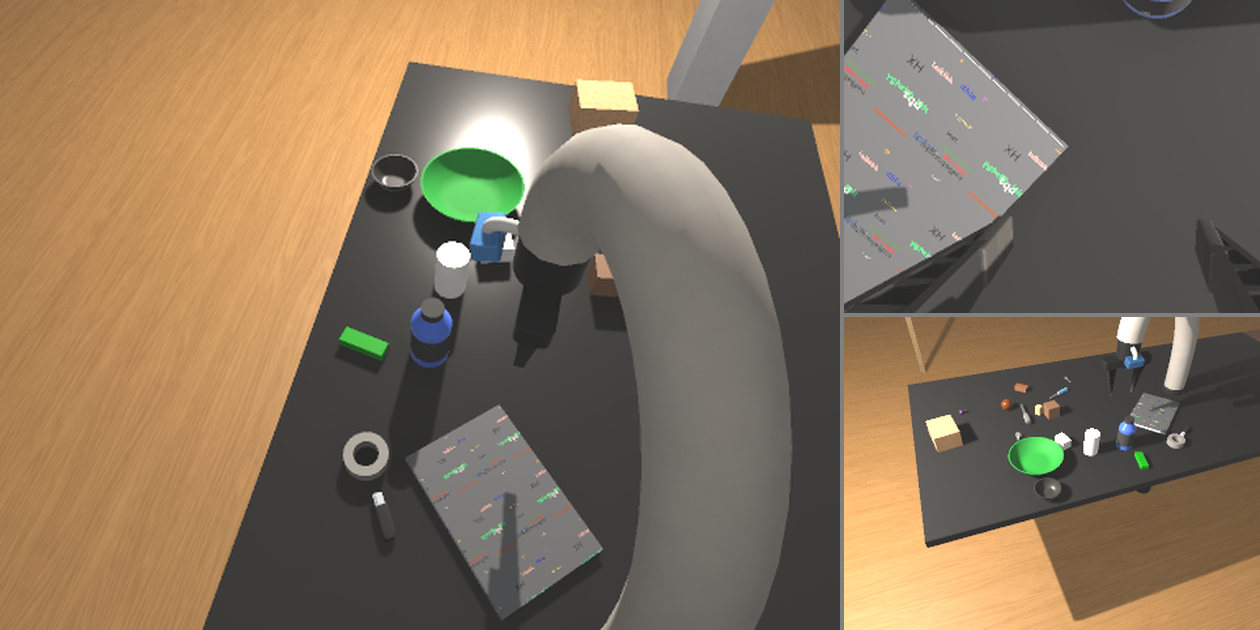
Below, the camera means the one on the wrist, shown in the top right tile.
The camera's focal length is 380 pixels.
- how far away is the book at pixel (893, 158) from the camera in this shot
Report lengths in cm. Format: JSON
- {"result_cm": 28.8}
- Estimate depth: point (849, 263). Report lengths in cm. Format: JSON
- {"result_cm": 31.6}
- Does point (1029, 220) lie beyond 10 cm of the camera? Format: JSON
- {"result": true}
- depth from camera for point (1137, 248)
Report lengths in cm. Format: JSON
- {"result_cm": 27.3}
